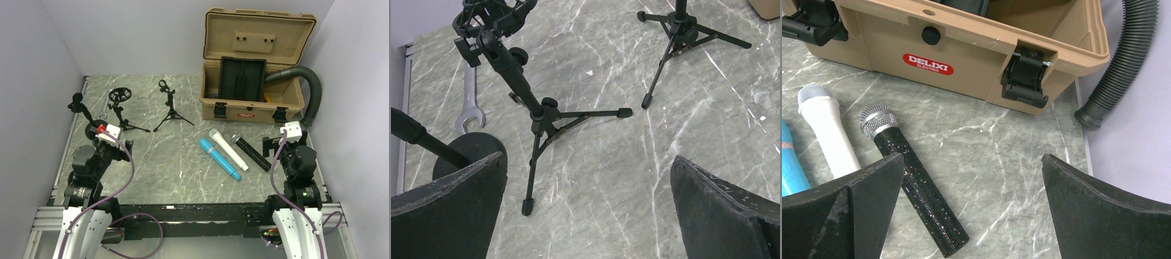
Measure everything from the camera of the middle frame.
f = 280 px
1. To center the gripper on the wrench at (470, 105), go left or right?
left
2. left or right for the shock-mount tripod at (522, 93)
left
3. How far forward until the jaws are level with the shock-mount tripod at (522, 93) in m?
0.139 metres
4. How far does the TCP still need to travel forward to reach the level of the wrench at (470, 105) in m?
0.237 metres
